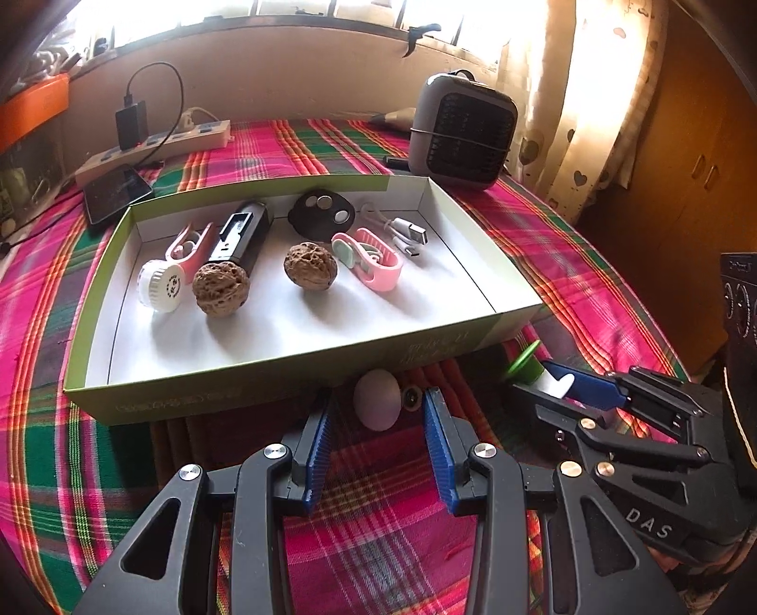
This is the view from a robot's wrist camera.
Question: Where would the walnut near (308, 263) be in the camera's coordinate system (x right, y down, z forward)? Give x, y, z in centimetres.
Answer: (-3.6, -3.0, 14.6)

